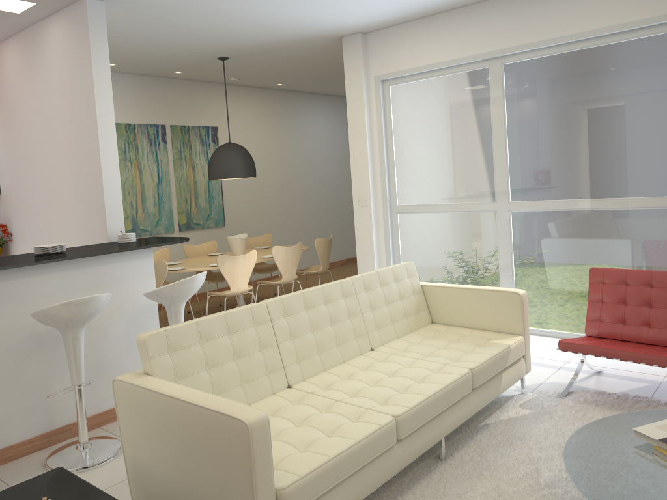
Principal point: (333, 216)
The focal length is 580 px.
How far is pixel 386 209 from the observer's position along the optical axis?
21.0ft

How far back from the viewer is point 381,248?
6480mm

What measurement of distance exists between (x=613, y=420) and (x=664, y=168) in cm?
280

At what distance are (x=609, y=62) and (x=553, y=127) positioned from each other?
0.69m

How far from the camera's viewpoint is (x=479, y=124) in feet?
18.6

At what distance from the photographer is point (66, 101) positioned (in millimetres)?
4965

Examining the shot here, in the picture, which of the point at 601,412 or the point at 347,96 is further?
the point at 347,96

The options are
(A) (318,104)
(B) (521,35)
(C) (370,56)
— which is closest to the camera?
(B) (521,35)

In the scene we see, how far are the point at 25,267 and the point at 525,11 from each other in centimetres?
455

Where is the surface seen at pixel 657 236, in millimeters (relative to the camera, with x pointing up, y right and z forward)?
(-165, 2663, 4739)

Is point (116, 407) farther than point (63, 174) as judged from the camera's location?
No

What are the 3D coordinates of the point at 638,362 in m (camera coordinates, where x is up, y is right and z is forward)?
(-0.90, 1.88, 3.55)

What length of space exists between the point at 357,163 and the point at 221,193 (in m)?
2.99

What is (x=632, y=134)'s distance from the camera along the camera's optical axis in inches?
189

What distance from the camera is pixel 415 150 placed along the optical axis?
6.16m

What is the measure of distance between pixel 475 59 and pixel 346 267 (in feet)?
18.7

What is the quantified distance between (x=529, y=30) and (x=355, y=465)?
4196 millimetres

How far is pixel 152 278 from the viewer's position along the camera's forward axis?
14.2 ft

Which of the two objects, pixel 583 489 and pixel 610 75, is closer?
pixel 583 489

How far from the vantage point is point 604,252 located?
5.01m

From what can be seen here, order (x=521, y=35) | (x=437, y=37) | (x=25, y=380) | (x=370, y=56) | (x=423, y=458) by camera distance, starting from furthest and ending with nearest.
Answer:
(x=370, y=56) → (x=437, y=37) → (x=521, y=35) → (x=25, y=380) → (x=423, y=458)

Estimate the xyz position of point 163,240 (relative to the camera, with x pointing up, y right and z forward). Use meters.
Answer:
(-0.19, -1.34, 4.54)

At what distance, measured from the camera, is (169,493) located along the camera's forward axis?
247 centimetres
